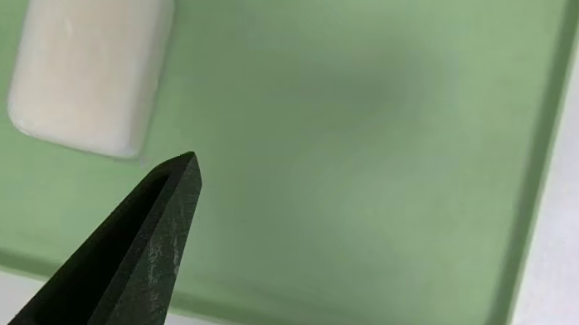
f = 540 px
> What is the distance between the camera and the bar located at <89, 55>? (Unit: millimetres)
264 millimetres
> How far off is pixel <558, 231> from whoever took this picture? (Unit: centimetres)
25.7 centimetres
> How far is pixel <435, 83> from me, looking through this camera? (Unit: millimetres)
267 millimetres
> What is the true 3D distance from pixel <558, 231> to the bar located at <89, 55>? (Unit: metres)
0.243 metres
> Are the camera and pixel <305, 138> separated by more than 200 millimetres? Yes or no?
yes
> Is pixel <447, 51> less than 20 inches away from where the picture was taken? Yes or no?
yes
